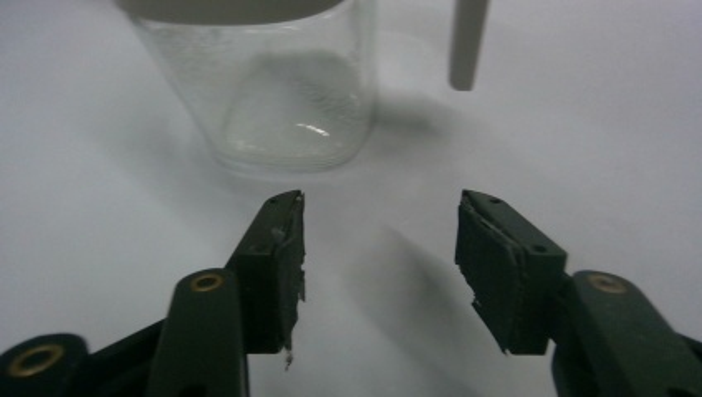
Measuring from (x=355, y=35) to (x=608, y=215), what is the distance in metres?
0.143

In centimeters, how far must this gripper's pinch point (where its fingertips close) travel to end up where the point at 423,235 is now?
2.8

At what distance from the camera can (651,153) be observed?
5.60 inches

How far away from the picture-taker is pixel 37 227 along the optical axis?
14.5cm

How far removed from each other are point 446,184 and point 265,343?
0.313 feet

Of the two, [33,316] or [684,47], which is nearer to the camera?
[33,316]

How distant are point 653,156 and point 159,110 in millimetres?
216

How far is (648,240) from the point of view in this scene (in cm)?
12.5

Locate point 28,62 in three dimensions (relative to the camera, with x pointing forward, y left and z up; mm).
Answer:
(198, 178, 76)

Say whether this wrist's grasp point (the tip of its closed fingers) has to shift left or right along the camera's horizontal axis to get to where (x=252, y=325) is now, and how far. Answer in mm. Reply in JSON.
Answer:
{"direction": "left", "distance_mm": 28}

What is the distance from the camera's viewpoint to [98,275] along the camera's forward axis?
13.3cm

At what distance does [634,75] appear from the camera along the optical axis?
0.533 ft

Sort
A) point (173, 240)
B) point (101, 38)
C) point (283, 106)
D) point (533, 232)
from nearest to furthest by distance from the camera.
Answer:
point (533, 232)
point (173, 240)
point (283, 106)
point (101, 38)

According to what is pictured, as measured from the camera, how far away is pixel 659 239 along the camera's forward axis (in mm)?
125

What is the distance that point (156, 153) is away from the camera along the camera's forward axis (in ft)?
0.525

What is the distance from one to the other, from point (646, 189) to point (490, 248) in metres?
0.099

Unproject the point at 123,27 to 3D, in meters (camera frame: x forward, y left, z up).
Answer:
(0.209, 0.133, 0.100)

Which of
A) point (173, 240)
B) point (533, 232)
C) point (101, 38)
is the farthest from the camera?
point (101, 38)

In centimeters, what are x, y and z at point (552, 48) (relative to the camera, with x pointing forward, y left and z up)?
(17.4, -9.8, 7.3)

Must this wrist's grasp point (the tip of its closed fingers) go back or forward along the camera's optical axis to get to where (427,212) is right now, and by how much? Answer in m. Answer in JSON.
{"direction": "forward", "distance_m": 0.024}

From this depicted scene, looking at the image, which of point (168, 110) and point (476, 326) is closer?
point (476, 326)

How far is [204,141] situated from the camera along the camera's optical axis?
0.161 m

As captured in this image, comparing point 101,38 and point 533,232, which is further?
point 101,38

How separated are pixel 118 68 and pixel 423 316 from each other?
0.197 meters

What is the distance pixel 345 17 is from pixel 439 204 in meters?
0.124

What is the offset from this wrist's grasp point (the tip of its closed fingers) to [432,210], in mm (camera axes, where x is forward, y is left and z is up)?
(24, -22, 2)

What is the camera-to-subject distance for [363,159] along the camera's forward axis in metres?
0.150
